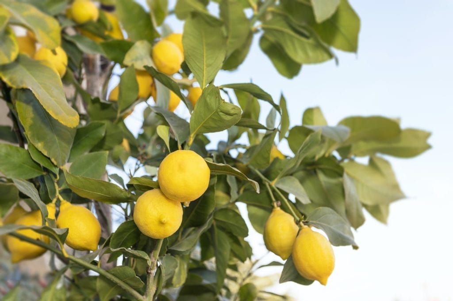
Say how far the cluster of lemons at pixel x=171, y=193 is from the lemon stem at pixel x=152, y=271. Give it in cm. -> ~11.6 cm
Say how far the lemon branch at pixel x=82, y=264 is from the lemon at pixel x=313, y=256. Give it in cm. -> ~30.2 cm
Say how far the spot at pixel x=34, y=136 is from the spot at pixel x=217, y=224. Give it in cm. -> ~31.5 cm
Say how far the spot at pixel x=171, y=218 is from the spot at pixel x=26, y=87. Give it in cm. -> ~29.4 cm
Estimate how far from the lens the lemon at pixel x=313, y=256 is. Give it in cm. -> ~83.7 cm
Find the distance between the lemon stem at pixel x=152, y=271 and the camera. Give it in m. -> ~0.804 m
